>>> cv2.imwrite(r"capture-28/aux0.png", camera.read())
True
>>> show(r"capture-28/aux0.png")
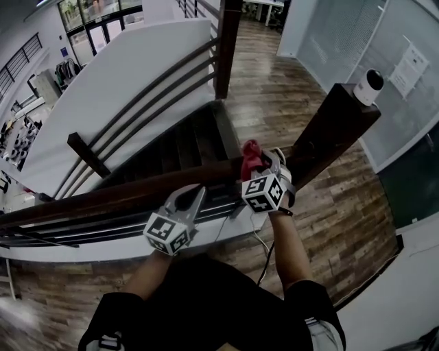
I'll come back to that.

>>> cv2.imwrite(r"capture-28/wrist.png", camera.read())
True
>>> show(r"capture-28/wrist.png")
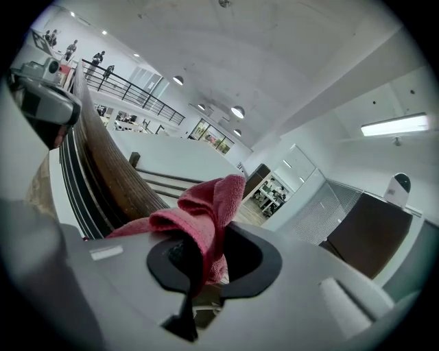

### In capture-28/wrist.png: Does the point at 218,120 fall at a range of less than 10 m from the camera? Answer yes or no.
yes

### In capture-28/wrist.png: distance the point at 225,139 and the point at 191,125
2.72 m

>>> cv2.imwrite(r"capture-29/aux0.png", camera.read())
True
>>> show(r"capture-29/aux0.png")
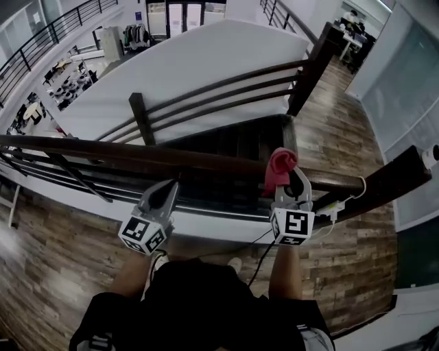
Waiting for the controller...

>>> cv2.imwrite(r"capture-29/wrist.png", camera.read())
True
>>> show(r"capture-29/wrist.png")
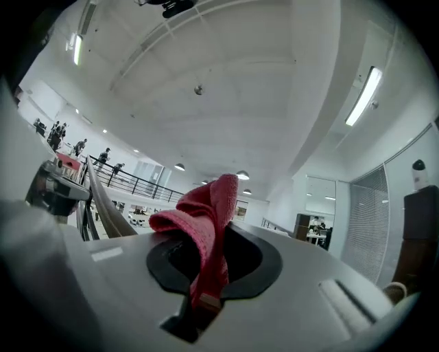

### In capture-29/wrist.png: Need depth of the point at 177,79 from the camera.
1.97 m

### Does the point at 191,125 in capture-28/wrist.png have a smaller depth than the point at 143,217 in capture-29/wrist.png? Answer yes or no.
no

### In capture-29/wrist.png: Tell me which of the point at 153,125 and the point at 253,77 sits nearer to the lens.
the point at 253,77

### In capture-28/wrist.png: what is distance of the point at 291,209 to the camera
2.22 m

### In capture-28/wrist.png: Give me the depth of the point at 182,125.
7.30 m

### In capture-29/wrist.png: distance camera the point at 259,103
2.15 m

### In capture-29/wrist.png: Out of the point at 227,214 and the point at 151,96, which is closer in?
the point at 227,214

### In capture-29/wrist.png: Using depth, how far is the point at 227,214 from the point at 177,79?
3.16 m

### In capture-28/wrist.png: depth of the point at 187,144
1.53 m

